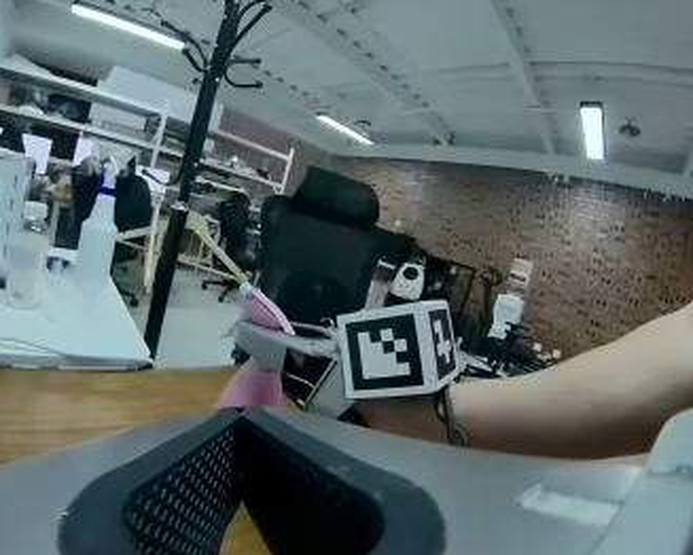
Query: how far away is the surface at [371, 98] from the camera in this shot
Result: The estimated depth of the surface at [371, 98] from the camera is 394.4cm.
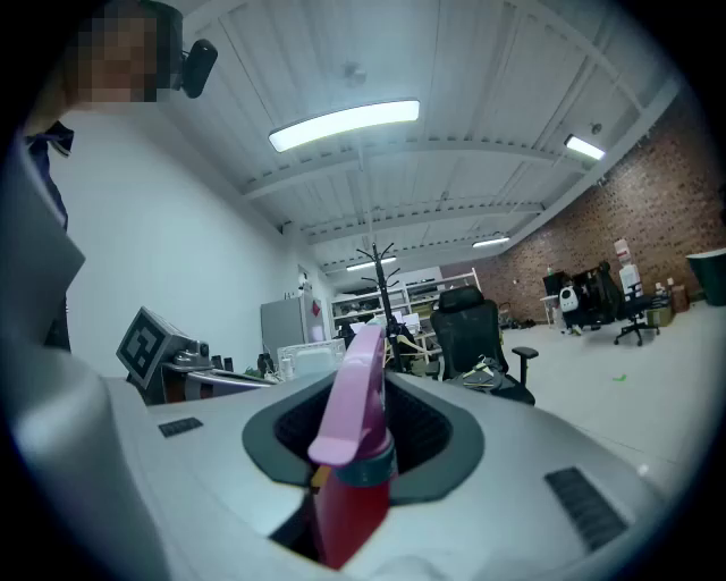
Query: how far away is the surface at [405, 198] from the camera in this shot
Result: The estimated depth of the surface at [405, 198] from the camera is 247.6cm.
